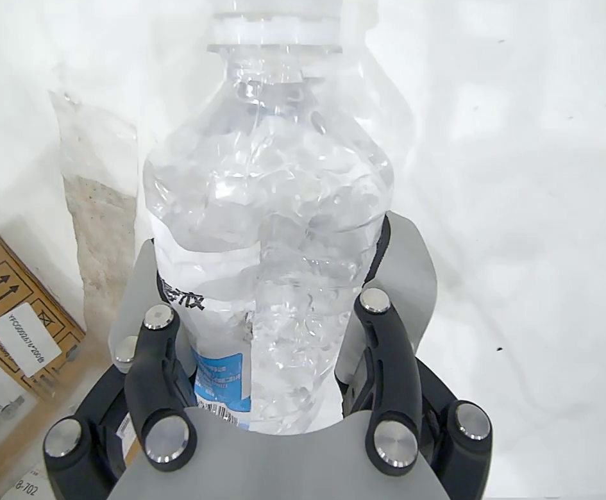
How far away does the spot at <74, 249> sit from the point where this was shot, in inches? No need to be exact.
approximately 8in
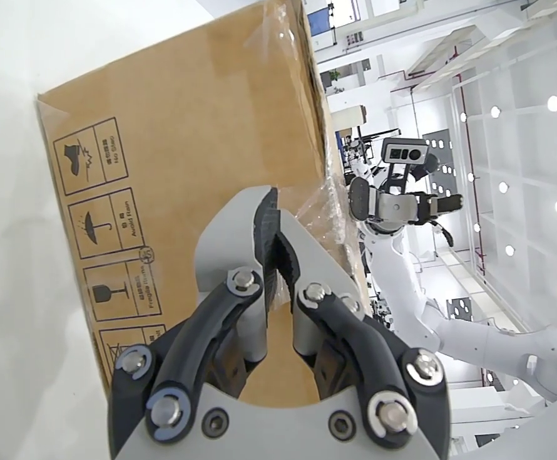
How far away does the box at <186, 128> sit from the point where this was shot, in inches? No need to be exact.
approximately 6in
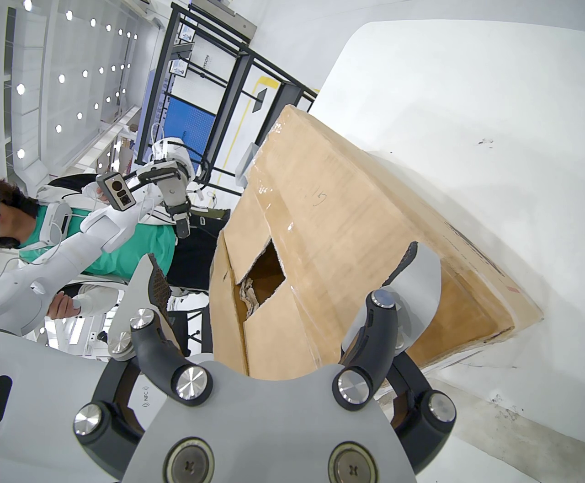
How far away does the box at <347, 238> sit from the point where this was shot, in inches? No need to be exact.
approximately 7in
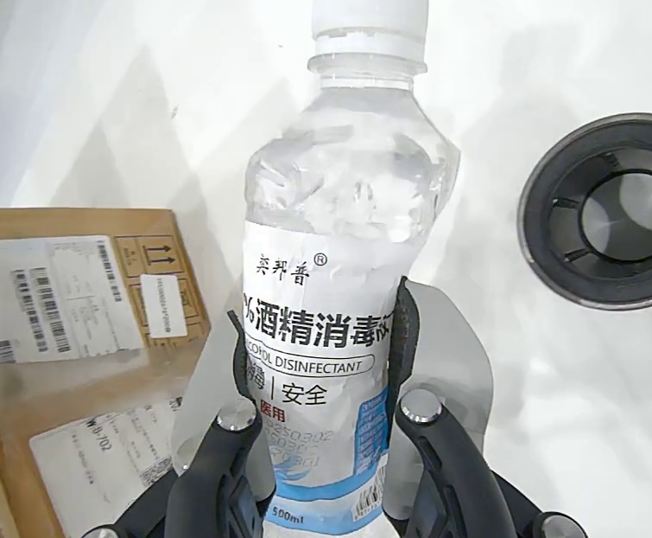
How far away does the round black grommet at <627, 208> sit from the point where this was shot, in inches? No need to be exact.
approximately 6in
